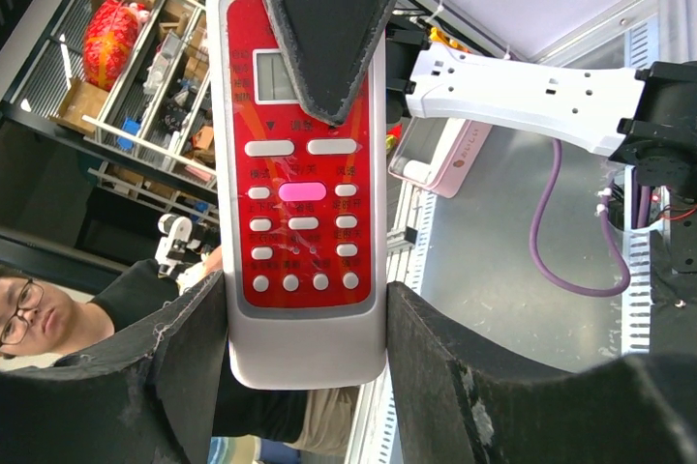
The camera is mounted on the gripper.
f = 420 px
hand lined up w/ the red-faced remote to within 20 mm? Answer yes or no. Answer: no
